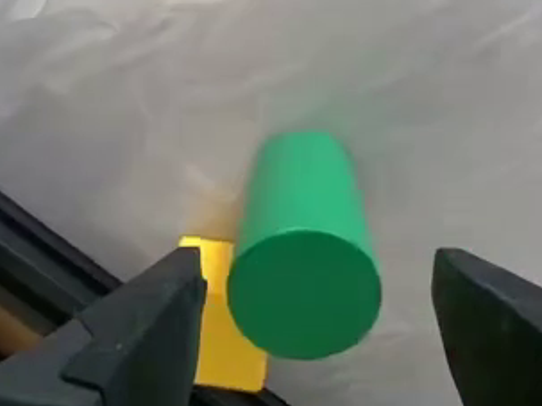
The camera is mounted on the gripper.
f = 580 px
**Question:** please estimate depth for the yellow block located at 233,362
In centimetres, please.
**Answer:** 16.1 centimetres

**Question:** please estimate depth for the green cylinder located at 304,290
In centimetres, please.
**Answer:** 11.5 centimetres

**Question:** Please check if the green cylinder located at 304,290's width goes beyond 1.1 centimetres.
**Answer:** yes

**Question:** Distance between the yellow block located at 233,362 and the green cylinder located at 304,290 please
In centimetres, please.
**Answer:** 5.6 centimetres

